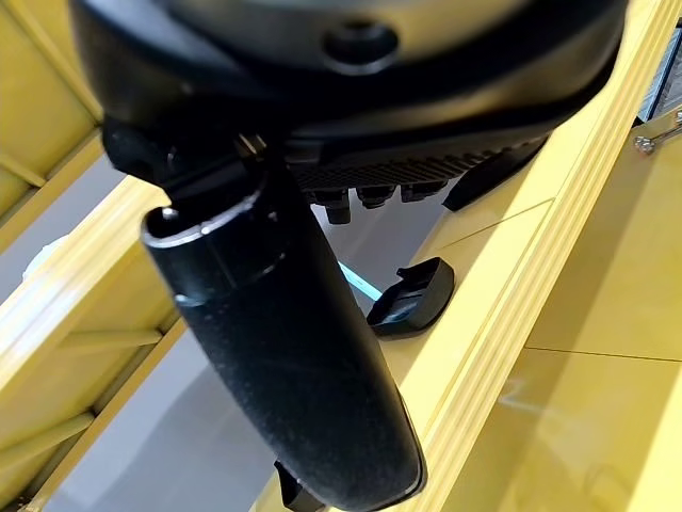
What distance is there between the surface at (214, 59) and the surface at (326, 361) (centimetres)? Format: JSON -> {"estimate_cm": 5.4}
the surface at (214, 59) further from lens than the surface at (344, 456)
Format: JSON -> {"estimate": false}
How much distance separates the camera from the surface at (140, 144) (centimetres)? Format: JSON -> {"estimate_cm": 5.5}
